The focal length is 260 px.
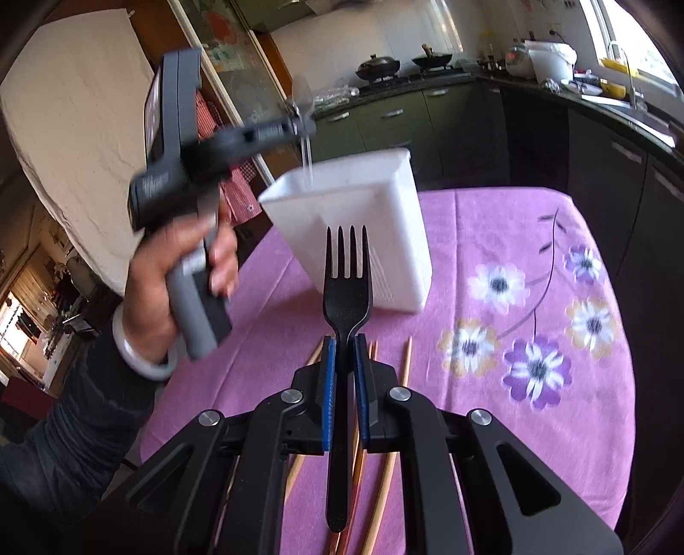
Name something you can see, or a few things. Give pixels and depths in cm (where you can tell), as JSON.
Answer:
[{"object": "pink flowered tablecloth", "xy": [513, 265], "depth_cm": 26.5}, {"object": "black plastic fork", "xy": [346, 289], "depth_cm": 14.1}, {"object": "spoon handle", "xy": [307, 158]}]

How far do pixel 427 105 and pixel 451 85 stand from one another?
222 millimetres

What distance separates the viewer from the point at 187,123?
0.12 meters

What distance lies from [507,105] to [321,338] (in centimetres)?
147.4

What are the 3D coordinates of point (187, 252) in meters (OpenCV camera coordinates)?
(-0.098, -0.018, 0.149)

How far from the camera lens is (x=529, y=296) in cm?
23.0

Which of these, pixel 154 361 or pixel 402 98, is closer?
pixel 154 361

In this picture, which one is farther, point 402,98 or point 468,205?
point 402,98

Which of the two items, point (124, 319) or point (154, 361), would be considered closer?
point (124, 319)

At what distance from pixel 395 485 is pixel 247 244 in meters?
2.30

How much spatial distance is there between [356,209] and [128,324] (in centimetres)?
19.7

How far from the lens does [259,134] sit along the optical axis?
0.441ft

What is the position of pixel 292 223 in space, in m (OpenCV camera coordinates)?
(-0.045, -0.056, 0.245)

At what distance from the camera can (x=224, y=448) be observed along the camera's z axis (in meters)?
0.06

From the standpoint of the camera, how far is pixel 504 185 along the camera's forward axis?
145.6 cm

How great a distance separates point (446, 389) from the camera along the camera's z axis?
208 millimetres

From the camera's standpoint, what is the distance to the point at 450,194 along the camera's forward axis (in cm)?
40.9

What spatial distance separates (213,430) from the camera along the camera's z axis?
61 mm
